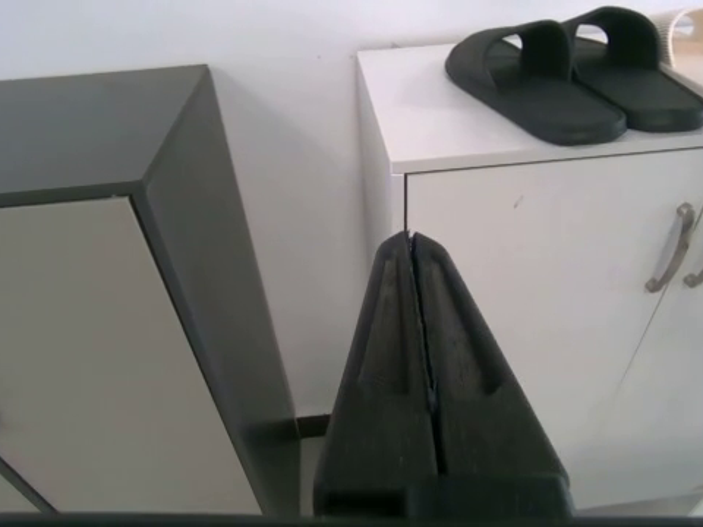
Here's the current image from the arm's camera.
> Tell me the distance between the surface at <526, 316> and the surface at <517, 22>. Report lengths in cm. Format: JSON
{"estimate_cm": 30.9}
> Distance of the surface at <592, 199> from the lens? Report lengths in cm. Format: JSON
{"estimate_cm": 33.2}
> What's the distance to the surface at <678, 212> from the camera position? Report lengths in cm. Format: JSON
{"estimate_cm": 34.7}
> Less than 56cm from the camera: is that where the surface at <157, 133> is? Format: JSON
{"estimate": true}
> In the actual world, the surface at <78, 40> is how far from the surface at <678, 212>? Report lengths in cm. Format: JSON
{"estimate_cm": 56.3}
